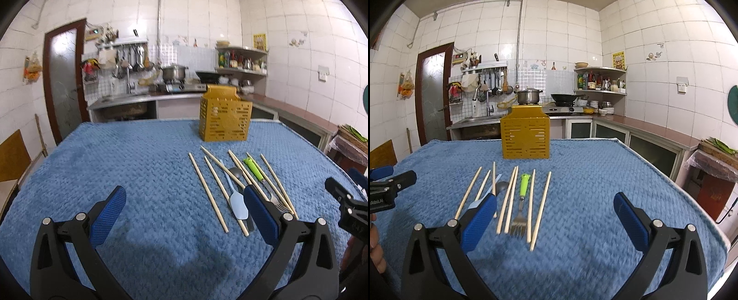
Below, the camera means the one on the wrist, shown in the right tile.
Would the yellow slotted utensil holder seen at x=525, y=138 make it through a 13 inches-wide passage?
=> Yes.
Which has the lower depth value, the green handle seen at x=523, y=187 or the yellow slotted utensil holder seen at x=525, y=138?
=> The green handle.
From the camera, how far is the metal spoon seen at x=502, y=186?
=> 11.8 inches.
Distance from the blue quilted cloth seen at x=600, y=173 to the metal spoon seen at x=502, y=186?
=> 9.9 inches.
